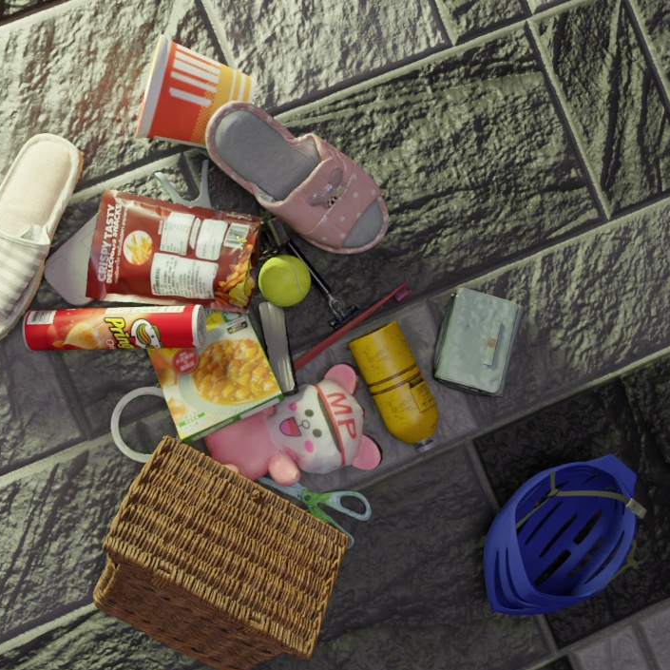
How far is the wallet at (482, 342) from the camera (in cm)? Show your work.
Edges: (487, 293), (463, 390)
Actual size parallel to the image plane ≈ 12.9 cm
Size in the image = √((487 - 463)² + (390 - 293)²) = 100 px
Focal length ≈ 870 px
Depth = focal length · actual size / size in the image = 870 · 12.9 / 100 = 112.2 cm
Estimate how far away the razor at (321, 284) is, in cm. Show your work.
Edges: (289, 239), (340, 327)
Actual size parallel to the image plane ≈ 13.2 cm
Size in the image = √((340 - 289)² + (327 - 239)²) = 102 px
Depth = focal length · actual size / size in the image = 870 · 13.2 / 102 = 112.6 cm
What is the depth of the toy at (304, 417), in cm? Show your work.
Edges: (211, 456), (357, 375)
Actual size parallel to the image plane ≈ 20.6 cm
Size in the image = √((357 - 211)² + (456 - 375)²) = 167 px
Depth = focal length · actual size / size in the image = 870 · 20.6 / 167 = 107.3 cm
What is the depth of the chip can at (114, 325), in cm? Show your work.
Edges: (22, 330), (204, 326)
Actual size parallel to the image plane ≈ 21.9 cm
Size in the image = √((204 - 22)² + (330 - 326)²) = 182 px
Depth = focal length · actual size / size in the image = 870 · 21.9 / 182 = 104.7 cm
